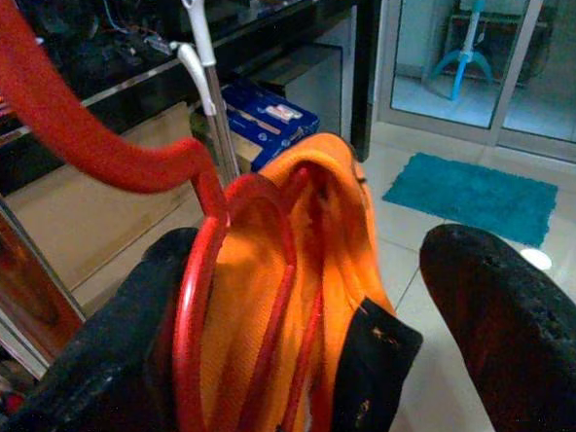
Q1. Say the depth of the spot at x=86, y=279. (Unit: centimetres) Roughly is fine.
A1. Around 69 cm.

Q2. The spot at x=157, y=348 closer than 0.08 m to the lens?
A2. Yes.

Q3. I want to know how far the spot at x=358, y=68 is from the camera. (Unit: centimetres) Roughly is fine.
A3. Around 132 cm.

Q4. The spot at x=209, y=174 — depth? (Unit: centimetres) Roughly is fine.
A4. Around 8 cm.

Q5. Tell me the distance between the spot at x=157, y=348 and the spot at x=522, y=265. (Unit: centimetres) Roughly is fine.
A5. Around 7 cm.

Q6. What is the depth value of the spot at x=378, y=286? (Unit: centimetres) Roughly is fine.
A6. Around 13 cm.

